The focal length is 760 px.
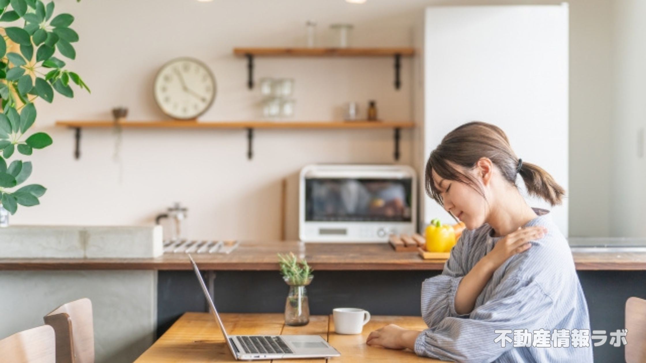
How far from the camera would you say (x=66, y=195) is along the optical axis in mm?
4812

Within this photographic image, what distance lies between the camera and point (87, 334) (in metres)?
2.31

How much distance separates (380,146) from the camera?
4.74 metres

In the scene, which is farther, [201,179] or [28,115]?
[201,179]

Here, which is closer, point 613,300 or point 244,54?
point 613,300

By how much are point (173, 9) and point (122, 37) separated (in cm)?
37

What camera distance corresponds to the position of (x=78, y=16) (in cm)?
478

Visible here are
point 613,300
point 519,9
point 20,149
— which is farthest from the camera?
point 519,9

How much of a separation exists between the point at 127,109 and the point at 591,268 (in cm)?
312

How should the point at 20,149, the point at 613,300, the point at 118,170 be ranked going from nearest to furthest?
the point at 20,149
the point at 613,300
the point at 118,170

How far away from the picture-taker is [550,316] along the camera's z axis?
5.97ft

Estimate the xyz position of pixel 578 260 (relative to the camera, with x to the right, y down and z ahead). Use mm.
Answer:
(879, 271, 2629)

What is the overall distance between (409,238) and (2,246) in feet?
5.23

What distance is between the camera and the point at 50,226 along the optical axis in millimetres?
2805

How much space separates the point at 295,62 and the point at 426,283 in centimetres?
287

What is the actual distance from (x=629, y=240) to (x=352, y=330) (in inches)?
56.5

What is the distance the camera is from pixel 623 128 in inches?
169

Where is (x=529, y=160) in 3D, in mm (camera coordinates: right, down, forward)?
(1104, -113, 4082)

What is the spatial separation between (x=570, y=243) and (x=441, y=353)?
4.28ft

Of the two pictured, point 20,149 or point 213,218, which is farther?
point 213,218

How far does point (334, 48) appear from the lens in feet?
15.0

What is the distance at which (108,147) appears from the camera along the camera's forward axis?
4805 mm

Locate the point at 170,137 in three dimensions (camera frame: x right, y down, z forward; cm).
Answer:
(-96, -27, 479)
